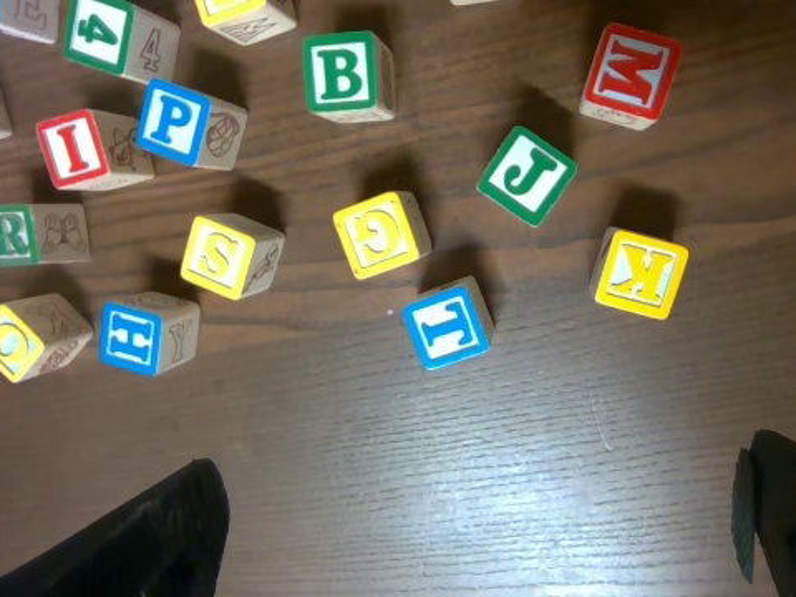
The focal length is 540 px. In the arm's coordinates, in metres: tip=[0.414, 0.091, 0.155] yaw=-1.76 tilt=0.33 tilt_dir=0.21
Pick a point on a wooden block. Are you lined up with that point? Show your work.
Wooden block: at (33, 334)
Where the gripper would land: (516, 329)
Gap right in the image ≈ -0.229 m
Gap up in the image ≈ -0.005 m
Image right, in the arm's axes = (cos(yaw), sin(yaw)) = (cos(-1.76), sin(-1.76)) = (-0.188, -0.982)
Image up, in the arm's axes = (-sin(yaw), cos(yaw)) = (0.982, -0.188)
Move = gap right * image right + gap up * image up = -0.229 * (-0.188, -0.982) + (-0.005) * (0.982, -0.188) = (0.038, 0.226) m
Target = tip + move = (0.414, 0.091) + (0.038, 0.226) = (0.452, 0.317) m
Length of the move = sqrt(0.038^2 + 0.226^2) = 0.229 m
Lined up (within 0.02 m)? 0.229 >= 0.02, so no
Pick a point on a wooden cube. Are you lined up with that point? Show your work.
Wooden cube: at (350, 93)
Where the gripper would land: (516, 329)
Gap right in the image ≈ -0.067 m
Gap up in the image ≈ 0.100 m
Image right, in the arm's axes = (cos(yaw), sin(yaw)) = (cos(-1.76), sin(-1.76)) = (-0.188, -0.982)
Image up, in the arm's axes = (-sin(yaw), cos(yaw)) = (0.982, -0.188)
Move = gap right * image right + gap up * image up = -0.067 * (-0.188, -0.982) + 0.100 * (0.982, -0.188) = (0.111, 0.047) m
Target = tip + move = (0.414, 0.091) + (0.111, 0.047) = (0.525, 0.138) m
Length of the move = sqrt(0.111^2 + 0.047^2) = 0.121 m
Lined up (within 0.02 m)? 0.121 >= 0.02, so no
